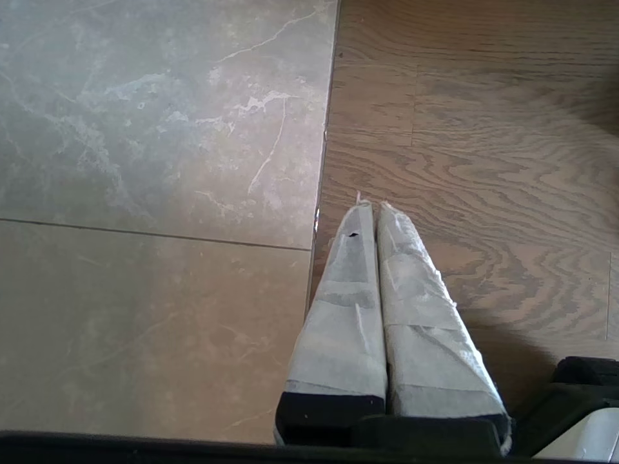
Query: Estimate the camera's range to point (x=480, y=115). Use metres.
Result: 0.616 metres from the camera.
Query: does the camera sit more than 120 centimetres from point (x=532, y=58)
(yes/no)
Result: no
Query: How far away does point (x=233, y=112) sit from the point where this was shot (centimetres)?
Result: Approximately 63.9 centimetres.
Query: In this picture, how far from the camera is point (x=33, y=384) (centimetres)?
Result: Close to 62.1 centimetres.
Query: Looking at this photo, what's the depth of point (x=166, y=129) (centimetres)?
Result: Depth: 64.1 centimetres.
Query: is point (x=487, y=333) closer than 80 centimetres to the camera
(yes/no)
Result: yes
